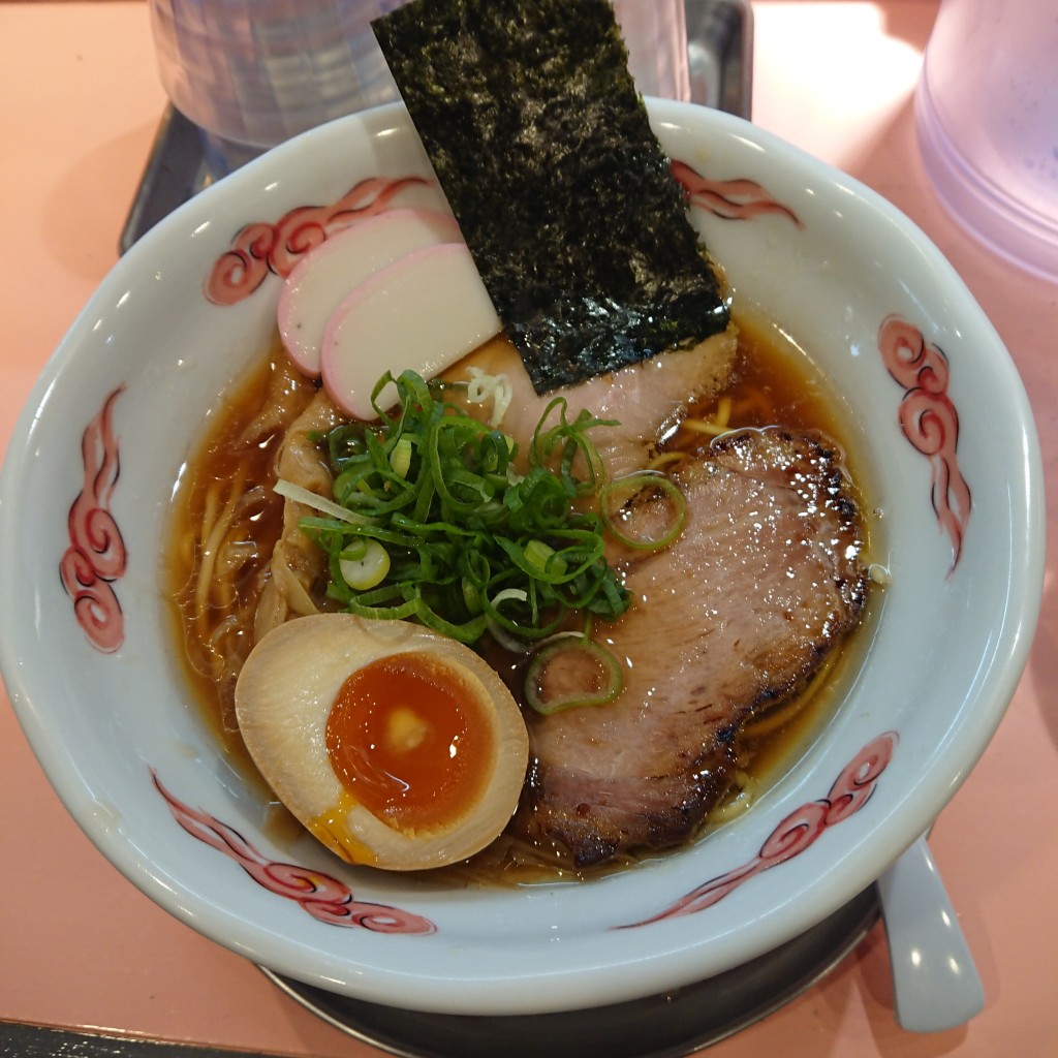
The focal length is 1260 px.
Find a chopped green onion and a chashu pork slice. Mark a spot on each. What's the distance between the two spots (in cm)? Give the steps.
Chopped green onion: pixel (468, 521), depth ≈ 23.6 cm
Chashu pork slice: pixel (704, 646), depth ≈ 24.0 cm
Difference across the image ≈ 5.1 cm
Depth difference = 24.0 − 23.6 = 0.4 cm
Total distance = √(difference across the image² + depth difference²) = √(5.1² + 0.4²) = 5.1 cm
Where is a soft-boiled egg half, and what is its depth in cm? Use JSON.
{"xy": [383, 739], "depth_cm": 22.3}
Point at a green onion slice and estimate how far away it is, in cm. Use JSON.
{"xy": [571, 675], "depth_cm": 24.1}
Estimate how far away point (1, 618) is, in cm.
20.7
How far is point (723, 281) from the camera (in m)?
0.26
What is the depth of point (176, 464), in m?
0.25
